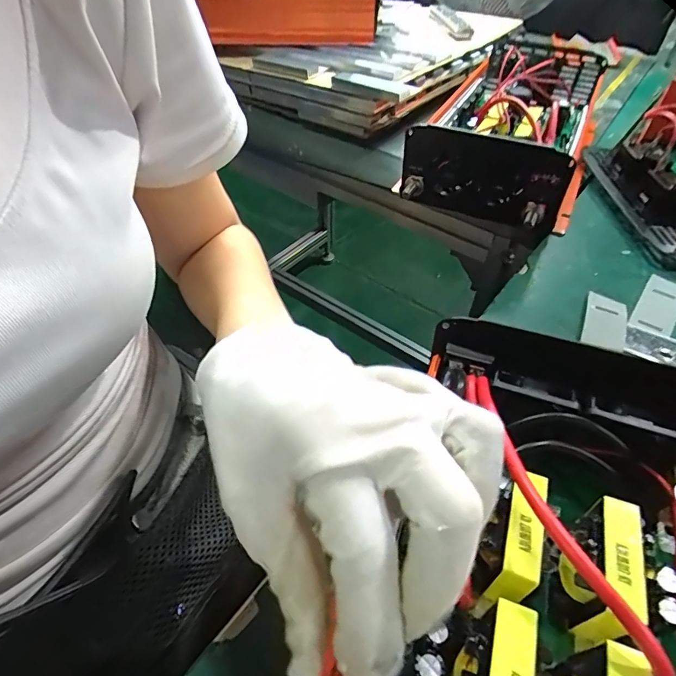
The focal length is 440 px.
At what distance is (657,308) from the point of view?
11.95 inches

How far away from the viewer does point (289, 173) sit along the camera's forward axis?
0.74m

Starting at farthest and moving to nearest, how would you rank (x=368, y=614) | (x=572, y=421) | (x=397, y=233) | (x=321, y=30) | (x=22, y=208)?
(x=397, y=233), (x=321, y=30), (x=572, y=421), (x=22, y=208), (x=368, y=614)

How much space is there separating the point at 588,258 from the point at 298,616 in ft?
1.08

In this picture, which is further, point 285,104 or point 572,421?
point 285,104

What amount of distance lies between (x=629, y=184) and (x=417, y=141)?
0.635 feet

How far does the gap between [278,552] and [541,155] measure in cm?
30.4

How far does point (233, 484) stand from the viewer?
0.15 metres

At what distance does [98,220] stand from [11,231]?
3.0cm

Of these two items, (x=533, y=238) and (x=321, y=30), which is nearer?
(x=533, y=238)

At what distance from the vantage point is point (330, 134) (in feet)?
1.61

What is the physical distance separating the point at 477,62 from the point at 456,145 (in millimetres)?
280

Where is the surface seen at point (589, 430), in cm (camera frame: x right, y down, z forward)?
(10.5, 3.8, 18.2)

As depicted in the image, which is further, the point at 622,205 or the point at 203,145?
the point at 622,205

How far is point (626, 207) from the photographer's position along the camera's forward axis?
36.3 cm

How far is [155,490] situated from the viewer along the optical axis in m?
0.31

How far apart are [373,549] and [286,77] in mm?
527

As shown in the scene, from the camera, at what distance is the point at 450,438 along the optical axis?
5.16 inches

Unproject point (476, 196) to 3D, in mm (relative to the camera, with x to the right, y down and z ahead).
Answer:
(117, -119, 368)

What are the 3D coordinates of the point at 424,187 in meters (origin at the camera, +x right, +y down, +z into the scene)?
(0.075, -0.131, 0.379)

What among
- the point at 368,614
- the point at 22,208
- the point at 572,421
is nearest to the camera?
the point at 368,614

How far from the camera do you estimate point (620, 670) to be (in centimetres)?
12.9

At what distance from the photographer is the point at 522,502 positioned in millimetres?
158
